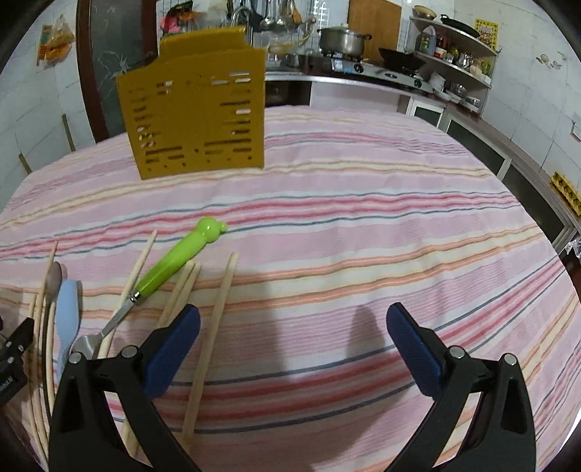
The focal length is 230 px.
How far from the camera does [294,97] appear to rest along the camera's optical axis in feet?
3.064

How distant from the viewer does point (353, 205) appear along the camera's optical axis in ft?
0.643

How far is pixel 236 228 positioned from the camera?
0.173m

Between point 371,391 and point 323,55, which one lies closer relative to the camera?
point 371,391

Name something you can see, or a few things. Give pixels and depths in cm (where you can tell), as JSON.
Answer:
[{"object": "bright green handle", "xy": [177, 258], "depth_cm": 14.1}, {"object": "pink striped cloth", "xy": [364, 203], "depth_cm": 19.9}, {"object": "mustard-yellow slotted utensil holder", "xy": [196, 108], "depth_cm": 17.8}, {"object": "steel pot", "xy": [342, 40]}]

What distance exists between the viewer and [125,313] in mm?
113

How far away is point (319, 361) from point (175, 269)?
10.9cm

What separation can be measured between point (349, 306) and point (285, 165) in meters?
0.166

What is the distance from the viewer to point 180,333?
83 millimetres

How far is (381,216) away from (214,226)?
0.140 meters

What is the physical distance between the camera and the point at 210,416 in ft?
0.276

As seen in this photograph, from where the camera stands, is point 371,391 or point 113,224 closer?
point 371,391

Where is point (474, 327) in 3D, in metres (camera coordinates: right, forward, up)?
(0.138, 0.117, -0.068)

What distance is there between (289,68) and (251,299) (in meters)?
1.232

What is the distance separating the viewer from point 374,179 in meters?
0.228

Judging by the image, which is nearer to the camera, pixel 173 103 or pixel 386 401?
pixel 386 401

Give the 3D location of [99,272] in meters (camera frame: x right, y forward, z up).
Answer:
(-0.157, 0.134, -0.029)

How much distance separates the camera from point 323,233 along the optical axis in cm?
17.3
